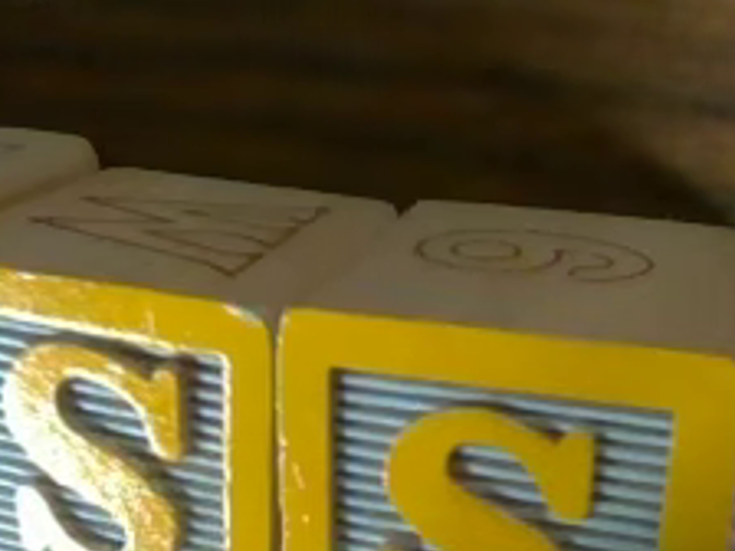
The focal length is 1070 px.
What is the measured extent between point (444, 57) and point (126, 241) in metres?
0.031

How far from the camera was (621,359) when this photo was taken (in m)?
0.063

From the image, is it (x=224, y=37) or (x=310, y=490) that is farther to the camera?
(x=224, y=37)

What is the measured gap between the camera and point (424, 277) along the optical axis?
0.074 m

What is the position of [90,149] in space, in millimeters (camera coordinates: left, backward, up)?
(26, -103, 12)

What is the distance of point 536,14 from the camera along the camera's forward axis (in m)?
0.089

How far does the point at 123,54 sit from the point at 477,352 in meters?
0.053

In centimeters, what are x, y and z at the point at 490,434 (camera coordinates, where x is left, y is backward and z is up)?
(-0.8, -6.7, -1.0)

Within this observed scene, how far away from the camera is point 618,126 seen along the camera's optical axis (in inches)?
3.50

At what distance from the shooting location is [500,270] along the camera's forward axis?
0.076 meters

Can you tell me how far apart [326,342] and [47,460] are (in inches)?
1.02

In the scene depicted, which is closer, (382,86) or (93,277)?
(93,277)

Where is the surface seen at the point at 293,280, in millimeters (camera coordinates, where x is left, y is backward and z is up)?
(5, -77, 0)

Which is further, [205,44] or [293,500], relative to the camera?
[205,44]

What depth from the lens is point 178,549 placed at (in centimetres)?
7.8

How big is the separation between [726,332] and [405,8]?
4.2 cm

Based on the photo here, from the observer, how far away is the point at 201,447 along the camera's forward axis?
75 millimetres

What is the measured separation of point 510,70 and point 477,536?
0.134ft

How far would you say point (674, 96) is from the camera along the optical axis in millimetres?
87

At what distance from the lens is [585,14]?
0.287ft
